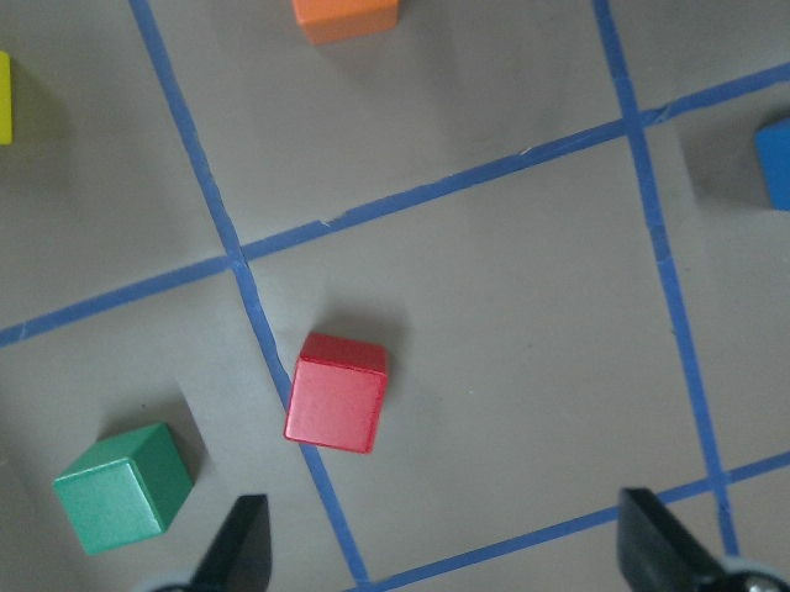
Is the blue block near x=772, y=141 closest to the left or right edge of the photo?

Right

Moving leftward in the image from the blue block near x=772, y=141, is the gripper heading toward or away from the red block near x=341, y=373?

Toward

Pushed sideways the short way to the frame's border, which border does the green block near x=121, y=492 hit, right or left?

Left

From the camera's viewpoint, on which side of the yellow block near x=6, y=135 is the red block near x=341, y=373 located: right or left?

Right

Which is safer from a crop that removes the top part of the photo, the green block near x=121, y=492 or the yellow block near x=6, y=135?

The green block

